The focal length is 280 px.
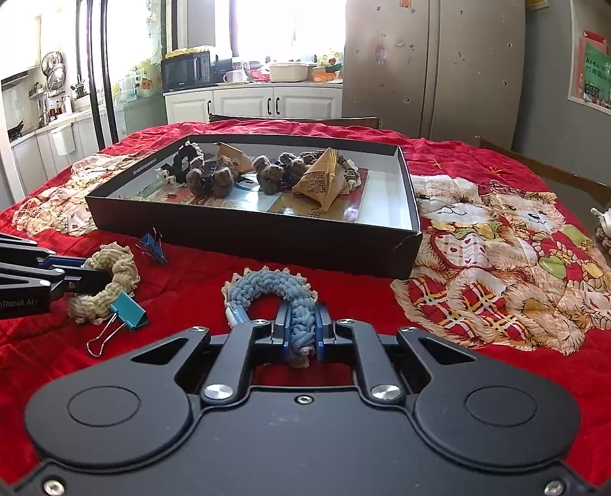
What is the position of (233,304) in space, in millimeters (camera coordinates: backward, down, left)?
(-148, 35, 38)

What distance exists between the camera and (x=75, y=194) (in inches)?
13.22

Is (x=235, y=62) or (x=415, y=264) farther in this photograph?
(x=235, y=62)

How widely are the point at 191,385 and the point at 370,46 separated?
139.6 cm

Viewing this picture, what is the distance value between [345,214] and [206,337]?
0.653 ft

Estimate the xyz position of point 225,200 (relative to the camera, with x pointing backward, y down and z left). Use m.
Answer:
(-0.286, -0.041, 0.081)

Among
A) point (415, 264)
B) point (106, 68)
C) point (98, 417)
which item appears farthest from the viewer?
point (106, 68)

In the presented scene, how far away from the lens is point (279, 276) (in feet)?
0.52

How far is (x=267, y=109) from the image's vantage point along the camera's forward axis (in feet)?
5.57

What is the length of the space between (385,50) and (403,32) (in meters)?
0.14

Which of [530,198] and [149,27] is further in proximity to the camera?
[149,27]

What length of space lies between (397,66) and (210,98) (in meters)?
1.27

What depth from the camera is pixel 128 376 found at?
0.176 feet

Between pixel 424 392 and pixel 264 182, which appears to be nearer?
pixel 424 392

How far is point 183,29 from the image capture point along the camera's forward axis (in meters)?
1.74

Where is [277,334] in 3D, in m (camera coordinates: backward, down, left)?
(-0.099, 0.034, 0.009)

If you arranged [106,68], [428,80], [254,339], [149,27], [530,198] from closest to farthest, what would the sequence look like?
[254,339] < [530,198] < [428,80] < [106,68] < [149,27]

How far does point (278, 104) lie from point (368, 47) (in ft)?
2.46

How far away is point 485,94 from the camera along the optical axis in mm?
1017

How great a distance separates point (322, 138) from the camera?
36.3cm

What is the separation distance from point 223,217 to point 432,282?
16.0 centimetres

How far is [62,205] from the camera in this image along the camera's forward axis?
0.31 metres

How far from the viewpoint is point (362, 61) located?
1109mm
